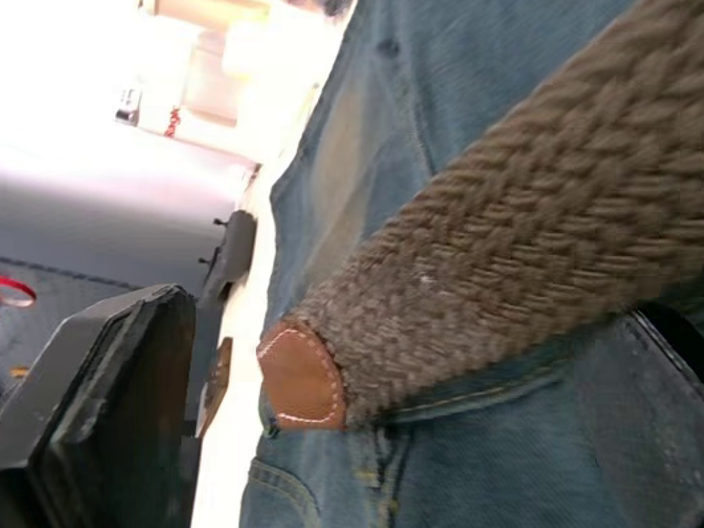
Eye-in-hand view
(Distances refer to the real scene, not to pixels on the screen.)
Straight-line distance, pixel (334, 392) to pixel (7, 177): 98.9 cm.
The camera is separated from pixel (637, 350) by 7.8 cm.
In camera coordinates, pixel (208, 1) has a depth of 56.2 cm.
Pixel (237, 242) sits 70.2 cm from the camera.
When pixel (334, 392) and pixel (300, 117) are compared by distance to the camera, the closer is pixel (334, 392).
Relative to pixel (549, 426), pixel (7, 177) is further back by 78.8 cm.
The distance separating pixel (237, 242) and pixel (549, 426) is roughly 62.8 cm.
